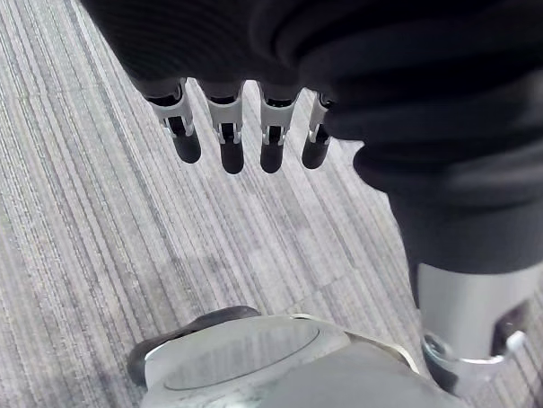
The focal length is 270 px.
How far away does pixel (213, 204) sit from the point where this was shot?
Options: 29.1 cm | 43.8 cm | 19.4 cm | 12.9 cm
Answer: 43.8 cm
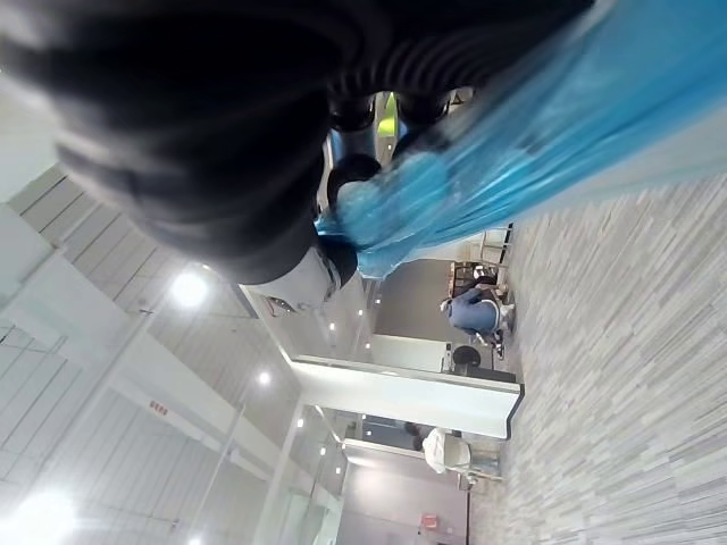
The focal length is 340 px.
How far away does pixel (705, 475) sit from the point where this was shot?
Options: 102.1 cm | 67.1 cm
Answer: 102.1 cm
